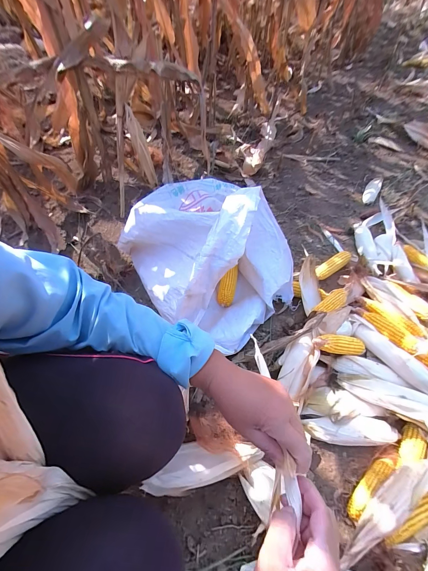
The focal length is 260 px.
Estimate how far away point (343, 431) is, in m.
0.564
